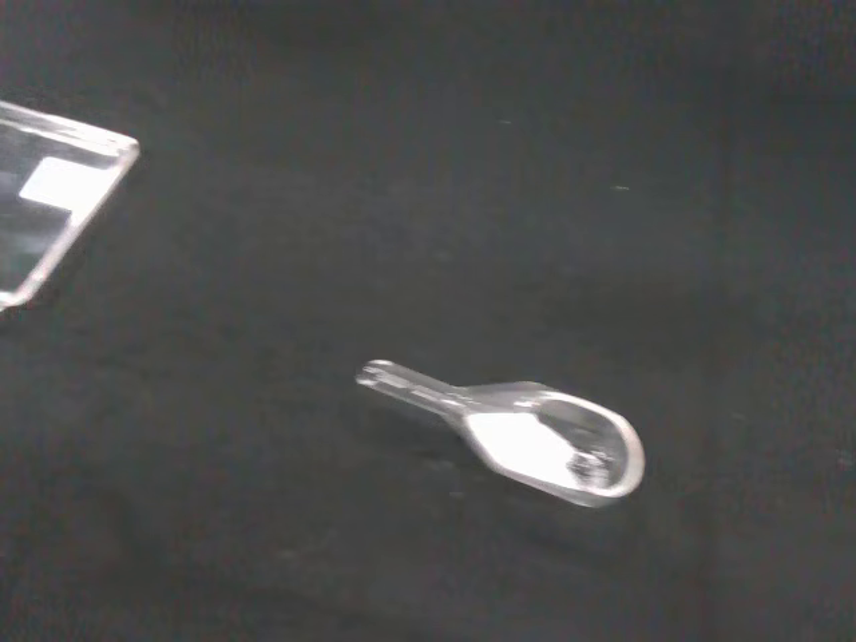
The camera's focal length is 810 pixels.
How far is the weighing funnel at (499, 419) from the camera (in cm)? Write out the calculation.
Physical size ≈ 11.3 cm
Opposite edges: (364, 365), (642, 477)
Size in pixels = √((642 - 364)² + (477 - 365)²) = 300 px
Depth = focal length · physical size / size in pixels = 810 · 11.3 / 300 = 30.5 cm
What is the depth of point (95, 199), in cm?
35.5
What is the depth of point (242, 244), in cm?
35.1
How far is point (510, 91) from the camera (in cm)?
42.1
